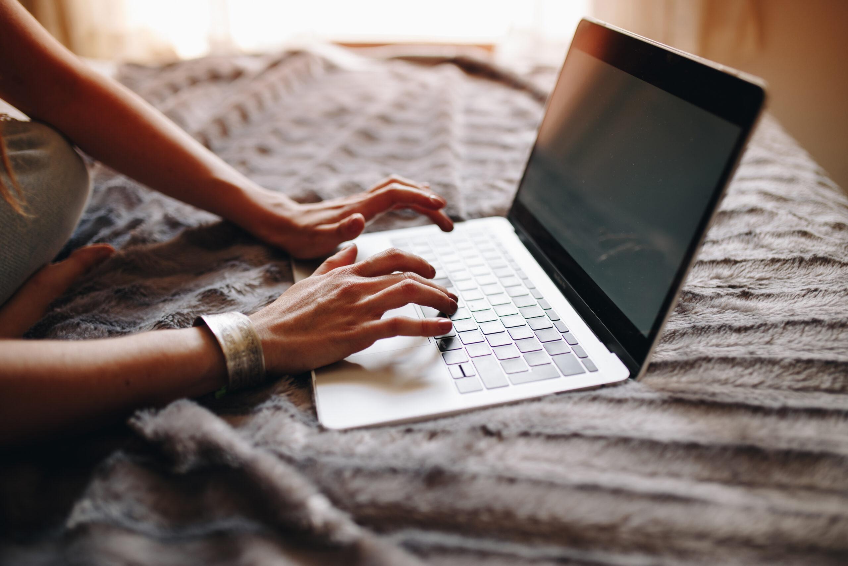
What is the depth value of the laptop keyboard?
19.8 in
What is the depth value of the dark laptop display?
18.8 in
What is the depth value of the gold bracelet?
17.2 in
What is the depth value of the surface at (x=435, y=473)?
14.8 in
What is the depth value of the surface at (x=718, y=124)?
15.7 in
